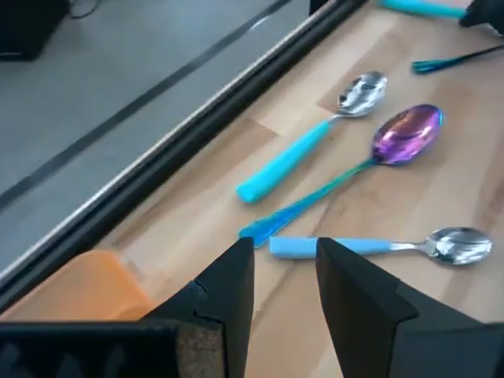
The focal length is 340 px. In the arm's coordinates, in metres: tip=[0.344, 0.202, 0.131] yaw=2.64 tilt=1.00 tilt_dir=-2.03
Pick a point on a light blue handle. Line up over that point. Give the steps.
Light blue handle: at (263, 183)
Going straight down, the gripper lands at: (284, 350)
Offset right in the image ≈ -0.012 m
Offset up in the image ≈ 0.124 m
Image right, in the arm's axes = (cos(yaw), sin(yaw)) = (cos(2.64), sin(2.64)) = (-0.877, 0.481)
Image up, in the arm's axes = (-sin(yaw), cos(yaw)) = (-0.481, -0.877)
Move = offset right × image right + offset up × image up = -0.012 × (-0.877, 0.481) + 0.124 × (-0.481, -0.877) = (-0.049, -0.115) m
Goal = tip + move = (0.344, 0.202) + (-0.049, -0.115) = (0.295, 0.087) m
Distance to move = √((-0.049)² + (-0.115)²) = 0.125 m
Already lined up (within 0.02 m)? 0.125 ≥ 0.02, so no
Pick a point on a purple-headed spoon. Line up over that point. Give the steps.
Purple-headed spoon: at (406, 134)
Going straight down, the gripper lands at: (284, 350)
Offset right in the image ≈ 0.112 m
Offset up in the image ≈ 0.163 m
Image right, in the arm's axes = (cos(yaw), sin(yaw)) = (cos(2.64), sin(2.64)) = (-0.877, 0.481)
Image up, in the arm's axes = (-sin(yaw), cos(yaw)) = (-0.481, -0.877)
Move = offset right × image right + offset up × image up = 0.112 × (-0.877, 0.481) + 0.163 × (-0.481, -0.877) = (-0.177, -0.089) m
Goal = tip + move = (0.344, 0.202) + (-0.177, -0.089) = (0.167, 0.113) m
Distance to move = √((-0.177)² + (-0.089)²) = 0.198 m
Already lined up (within 0.02 m)? 0.198 ≥ 0.02, so no
